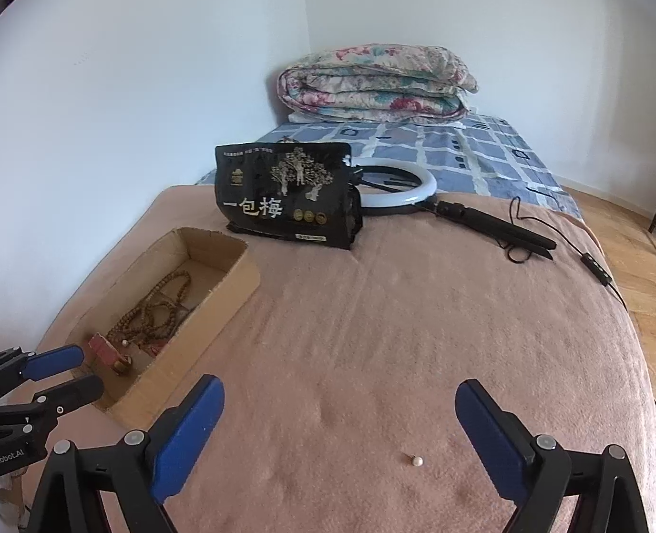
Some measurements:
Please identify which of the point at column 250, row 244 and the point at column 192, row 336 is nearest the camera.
The point at column 192, row 336 is closer to the camera.
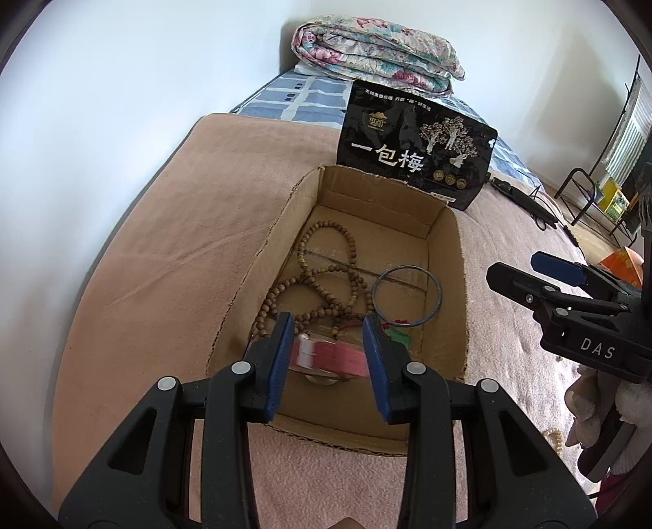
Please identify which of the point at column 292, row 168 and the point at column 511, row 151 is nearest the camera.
The point at column 292, row 168 is closer to the camera.
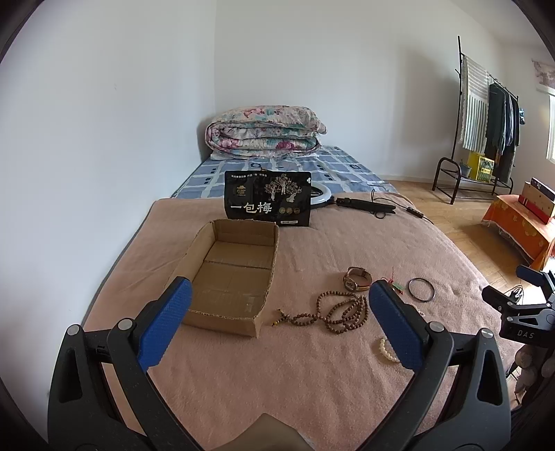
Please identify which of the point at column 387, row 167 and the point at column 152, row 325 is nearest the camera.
The point at column 152, row 325 is closer to the camera.
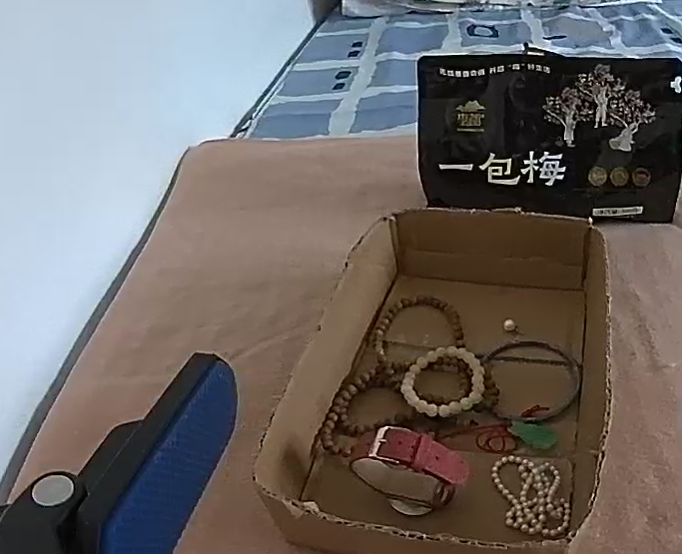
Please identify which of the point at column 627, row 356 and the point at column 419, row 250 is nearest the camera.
The point at column 627, row 356 is closer to the camera.
